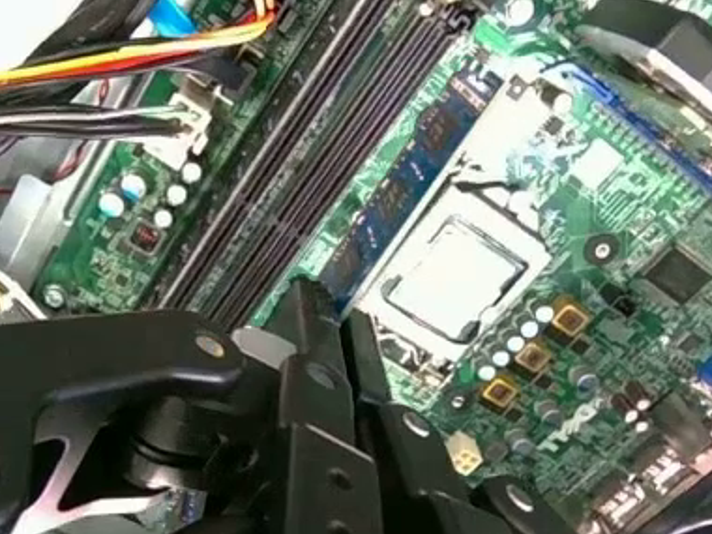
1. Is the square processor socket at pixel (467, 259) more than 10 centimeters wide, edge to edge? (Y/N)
N.
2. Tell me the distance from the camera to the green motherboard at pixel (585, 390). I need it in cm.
About 27.9 centimeters.
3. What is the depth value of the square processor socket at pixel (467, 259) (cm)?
About 25.1 centimeters.
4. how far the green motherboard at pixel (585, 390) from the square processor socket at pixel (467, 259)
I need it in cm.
About 7.4 centimeters.
